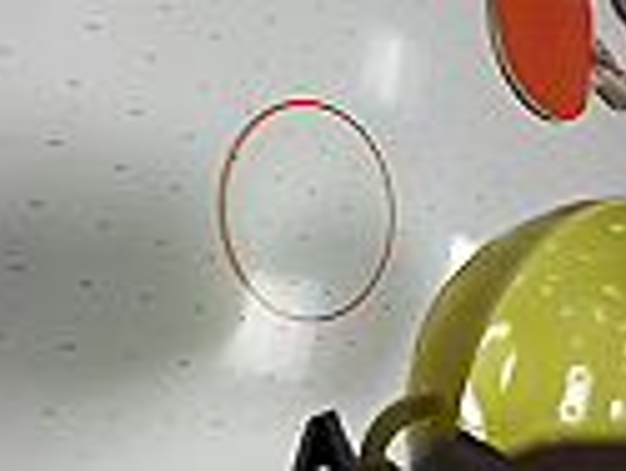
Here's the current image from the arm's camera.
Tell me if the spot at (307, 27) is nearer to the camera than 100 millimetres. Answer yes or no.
No
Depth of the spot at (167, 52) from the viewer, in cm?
Approx. 20.8 centimetres
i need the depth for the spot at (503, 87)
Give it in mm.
Approx. 391 millimetres
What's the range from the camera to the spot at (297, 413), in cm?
Approx. 25.2 centimetres
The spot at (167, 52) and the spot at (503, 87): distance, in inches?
Approx. 11.6 inches
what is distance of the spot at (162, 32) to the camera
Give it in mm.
Approx. 207 millimetres
